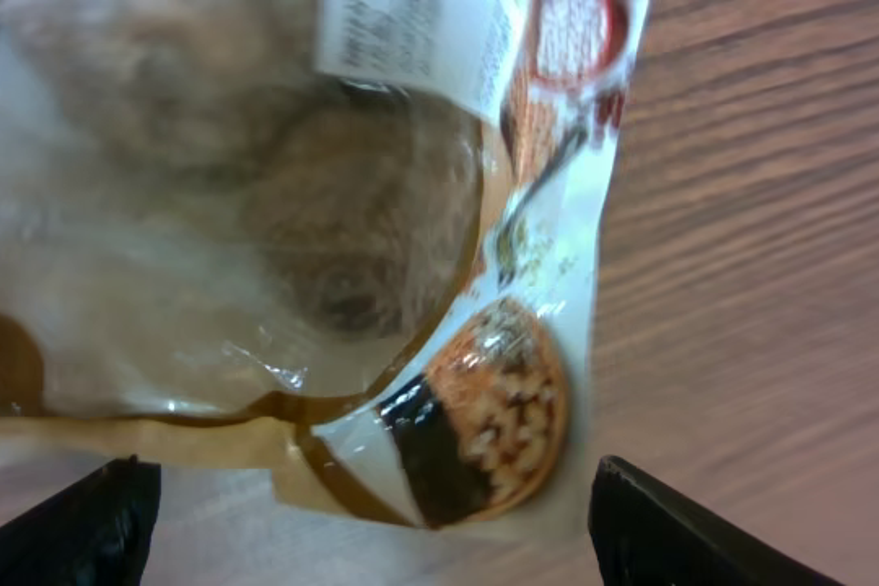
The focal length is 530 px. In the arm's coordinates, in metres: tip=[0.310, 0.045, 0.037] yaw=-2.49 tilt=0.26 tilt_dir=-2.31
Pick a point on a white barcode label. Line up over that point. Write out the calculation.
White barcode label: pixel (432, 46)
Going straight down, the gripper lands at: (330, 370)
Error right in the picture ~ 0.023 m
Error up in the picture ~ 0.074 m
Picture right, in the arm's axes = (cos(yaw), sin(yaw)) = (cos(-2.49), sin(-2.49)) = (-0.795, -0.606)
Picture up, in the arm's axes = (-sin(yaw), cos(yaw)) = (0.606, -0.795)
Move = error right * picture right + error up * picture up = 0.023 * (-0.795, -0.606) + 0.074 * (0.606, -0.795) = (0.027, -0.073) m
Goal = tip + move = (0.310, 0.045) + (0.027, -0.073) = (0.337, -0.028) m
Distance to move = sqrt(0.027**2 + (-0.073)**2) = 0.078 m
Lined up to begin with (within 0.02 m)? 0.078 >= 0.02, so no
